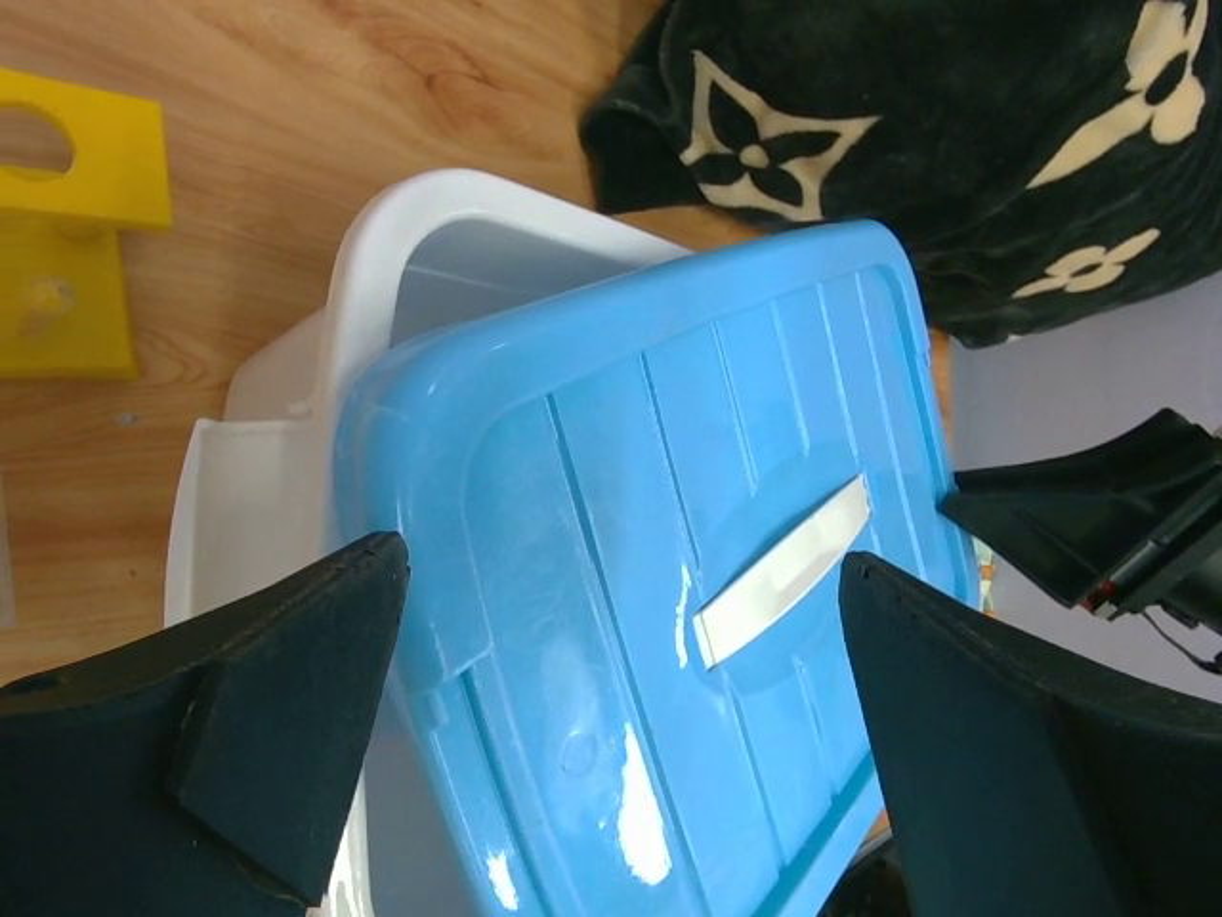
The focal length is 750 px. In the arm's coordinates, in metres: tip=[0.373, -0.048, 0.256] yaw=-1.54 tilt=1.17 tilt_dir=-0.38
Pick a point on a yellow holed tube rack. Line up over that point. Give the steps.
Yellow holed tube rack: at (104, 176)
Spot straight below the gripper: (490, 555)
Gap right in the image ~ -0.077 m
Gap up in the image ~ 0.108 m
Image right, in the arm's axes = (cos(yaw), sin(yaw)) = (cos(-1.54), sin(-1.54)) = (0.031, -1.000)
Image up, in the arm's axes = (-sin(yaw), cos(yaw)) = (1.000, 0.031)
Move = gap right * image right + gap up * image up = -0.077 * (0.031, -1.000) + 0.108 * (1.000, 0.031) = (0.106, 0.080) m
Target = tip + move = (0.373, -0.048) + (0.106, 0.080) = (0.479, 0.032) m
Length of the move = sqrt(0.106**2 + 0.080**2) = 0.133 m
Lined up to begin with (within 0.02 m)? 0.133 >= 0.02, so no
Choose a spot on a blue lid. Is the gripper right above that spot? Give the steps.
Blue lid: at (583, 457)
Spot straight below the gripper: (490, 555)
Gap right in the image ~ 0.030 m
Gap up in the image ~ 0.028 m
Image right, in the arm's axes = (cos(yaw), sin(yaw)) = (cos(-1.54), sin(-1.54)) = (0.031, -1.000)
Image up, in the arm's axes = (-sin(yaw), cos(yaw)) = (1.000, 0.031)
Move = gap right * image right + gap up * image up = 0.030 * (0.031, -1.000) + 0.028 * (1.000, 0.031) = (0.029, -0.029) m
Target = tip + move = (0.373, -0.048) + (0.029, -0.029) = (0.402, -0.077) m
Length of the move = sqrt(0.029**2 + (-0.029)**2) = 0.041 m
Lined up (within 0.02 m)? 0.041 >= 0.02, so no
